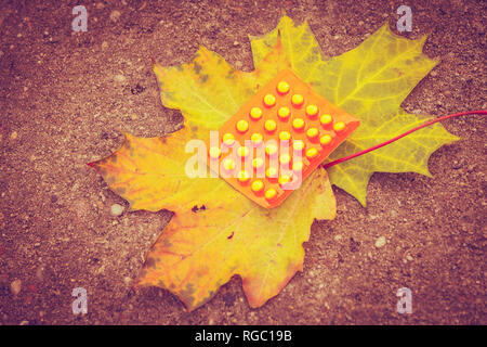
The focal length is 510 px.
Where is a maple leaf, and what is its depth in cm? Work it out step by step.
Location: (214, 201)
Endpoints: (175, 66), (251, 305)
Span in the image = sqrt((251 - 175)^2 + (305 - 66)^2) = 251 px
Actual span: about 14.0 cm
Distance from the camera = focal length * actual span / span in the image = 510 * 14.0 / 251 = 28.4 cm
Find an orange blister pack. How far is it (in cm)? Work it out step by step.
Location: (278, 139)
Endpoints: (223, 178), (329, 102)
Span in the image = sqrt((329 - 223)^2 + (178 - 102)^2) = 130 px
Actual span: about 7.5 cm
Distance from the camera = focal length * actual span / span in the image = 510 * 7.5 / 130 = 29.4 cm
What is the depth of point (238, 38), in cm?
34.2
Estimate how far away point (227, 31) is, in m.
0.343
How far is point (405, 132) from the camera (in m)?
0.290
